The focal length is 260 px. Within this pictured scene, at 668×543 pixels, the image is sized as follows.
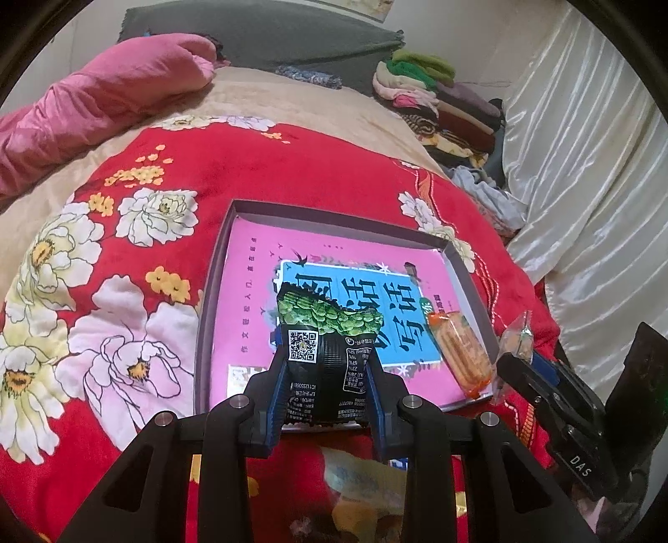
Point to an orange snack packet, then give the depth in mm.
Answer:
(459,351), 239 mm

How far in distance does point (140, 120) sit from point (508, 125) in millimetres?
2016

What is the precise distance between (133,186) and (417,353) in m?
0.395

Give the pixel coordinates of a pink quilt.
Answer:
(105,96)

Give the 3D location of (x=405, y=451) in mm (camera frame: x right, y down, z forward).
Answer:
(23, 50, 64)

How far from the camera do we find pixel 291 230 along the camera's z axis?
0.968 ft

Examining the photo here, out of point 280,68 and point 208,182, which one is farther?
point 280,68

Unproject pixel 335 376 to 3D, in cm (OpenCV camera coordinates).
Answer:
(0.2, 3.7, 10.2)

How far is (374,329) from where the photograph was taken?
4.50 inches

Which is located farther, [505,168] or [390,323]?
[505,168]

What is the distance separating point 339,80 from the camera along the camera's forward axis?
1.266m

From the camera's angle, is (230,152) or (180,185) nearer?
(180,185)

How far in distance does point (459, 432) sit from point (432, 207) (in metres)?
0.505

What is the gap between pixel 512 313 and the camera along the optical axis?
325 millimetres

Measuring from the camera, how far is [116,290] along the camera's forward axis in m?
0.170

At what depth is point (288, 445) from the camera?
15.7 cm

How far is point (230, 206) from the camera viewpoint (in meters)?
0.250

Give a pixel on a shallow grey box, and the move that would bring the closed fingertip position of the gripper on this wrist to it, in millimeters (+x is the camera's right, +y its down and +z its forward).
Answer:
[217, 267], offset (-100, -51, 87)

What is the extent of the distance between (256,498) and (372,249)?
29.3cm

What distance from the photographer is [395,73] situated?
4.036 feet
